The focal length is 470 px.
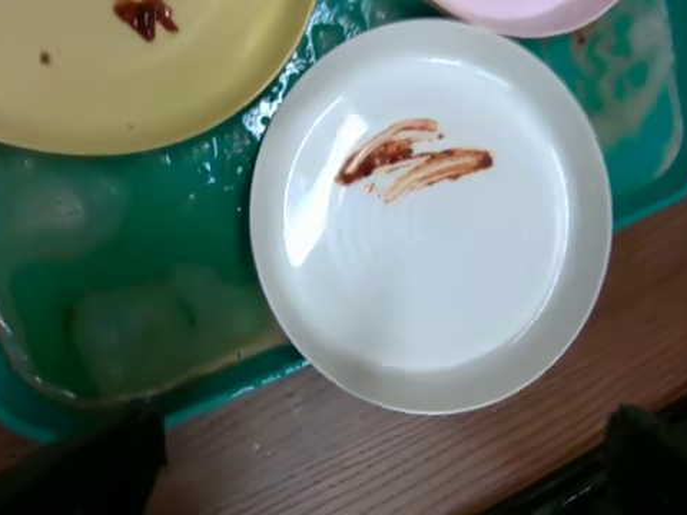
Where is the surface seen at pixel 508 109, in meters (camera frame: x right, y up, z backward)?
(0.087, 0.078, -0.238)

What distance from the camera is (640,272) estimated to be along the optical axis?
28.9 cm

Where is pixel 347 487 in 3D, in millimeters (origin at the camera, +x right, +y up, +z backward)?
(2, -126, -254)

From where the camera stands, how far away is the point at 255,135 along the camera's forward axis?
0.713 ft

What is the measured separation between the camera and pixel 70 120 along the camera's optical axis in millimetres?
195

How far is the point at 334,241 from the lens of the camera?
0.23 metres

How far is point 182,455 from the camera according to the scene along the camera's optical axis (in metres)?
0.23

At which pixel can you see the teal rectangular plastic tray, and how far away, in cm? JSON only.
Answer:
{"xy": [110, 322], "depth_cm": 21.2}

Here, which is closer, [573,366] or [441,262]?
[441,262]

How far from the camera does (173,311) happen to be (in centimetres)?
21.8

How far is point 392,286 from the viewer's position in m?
0.23

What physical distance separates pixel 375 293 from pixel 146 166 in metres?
0.12

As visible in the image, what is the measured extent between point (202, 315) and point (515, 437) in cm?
20.0

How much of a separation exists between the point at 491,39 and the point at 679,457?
0.676 feet

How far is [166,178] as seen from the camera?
8.29 inches

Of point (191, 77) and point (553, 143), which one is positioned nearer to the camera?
point (191, 77)

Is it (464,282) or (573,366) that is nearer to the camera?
(464,282)

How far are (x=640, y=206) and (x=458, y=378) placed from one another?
156 mm
